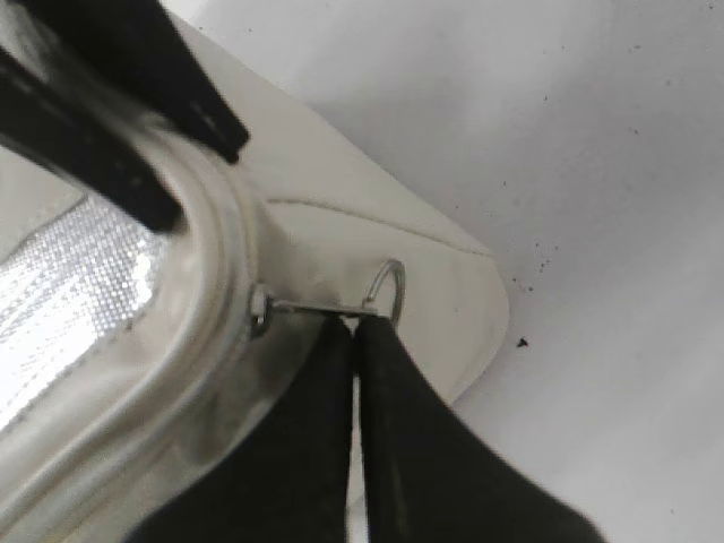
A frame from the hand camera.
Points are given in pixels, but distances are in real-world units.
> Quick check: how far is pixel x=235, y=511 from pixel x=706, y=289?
15.4 cm
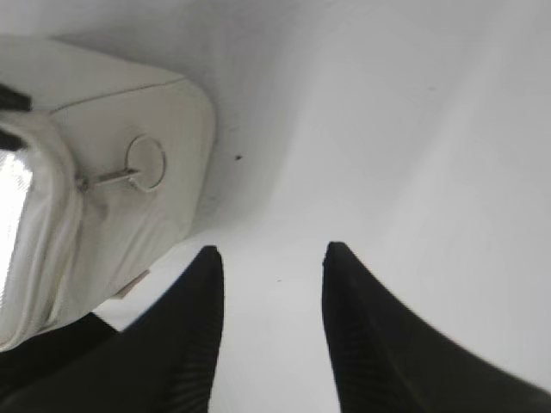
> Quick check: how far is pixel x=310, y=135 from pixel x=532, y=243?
12.8 cm
